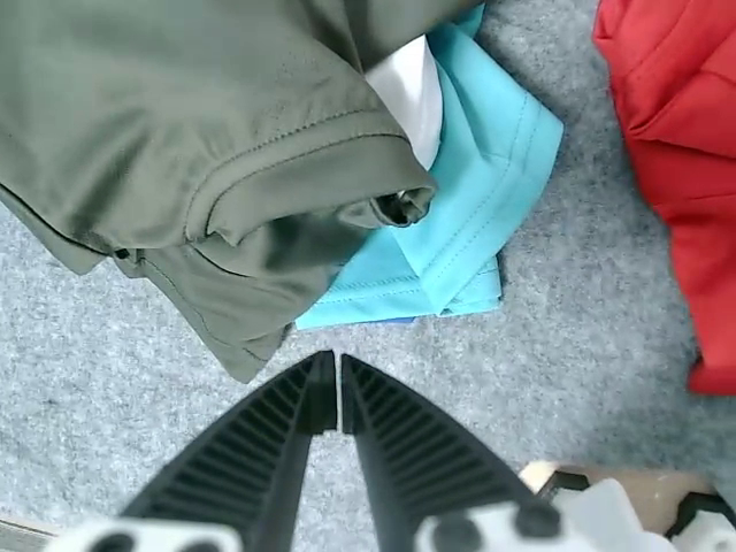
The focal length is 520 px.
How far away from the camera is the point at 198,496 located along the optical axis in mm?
83

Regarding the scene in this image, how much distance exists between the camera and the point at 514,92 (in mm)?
203

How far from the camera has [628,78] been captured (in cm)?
18.8

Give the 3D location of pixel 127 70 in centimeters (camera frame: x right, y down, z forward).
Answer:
(-7.5, -6.5, 16.4)

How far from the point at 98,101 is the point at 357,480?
0.659 feet

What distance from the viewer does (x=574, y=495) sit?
23.0 centimetres

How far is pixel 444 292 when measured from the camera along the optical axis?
0.695 ft

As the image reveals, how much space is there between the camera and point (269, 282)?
22.2cm

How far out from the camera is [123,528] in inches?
2.84

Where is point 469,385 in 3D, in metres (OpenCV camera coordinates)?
(0.048, 0.050, 0.240)

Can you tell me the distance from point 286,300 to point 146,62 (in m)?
0.107

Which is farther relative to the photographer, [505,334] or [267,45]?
[505,334]

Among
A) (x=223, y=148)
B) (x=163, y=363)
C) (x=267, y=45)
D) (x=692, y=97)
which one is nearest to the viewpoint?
(x=267, y=45)

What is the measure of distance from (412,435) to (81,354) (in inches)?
10.21

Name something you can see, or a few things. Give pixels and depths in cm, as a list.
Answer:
- olive shirt (173, 127): 17.6 cm
- white shirt (408, 92): 17.5 cm
- teal shirt (483, 196): 19.3 cm

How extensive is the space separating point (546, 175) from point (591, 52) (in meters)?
0.065

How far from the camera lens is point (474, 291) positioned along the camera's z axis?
21.8 cm

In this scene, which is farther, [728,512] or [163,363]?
[163,363]
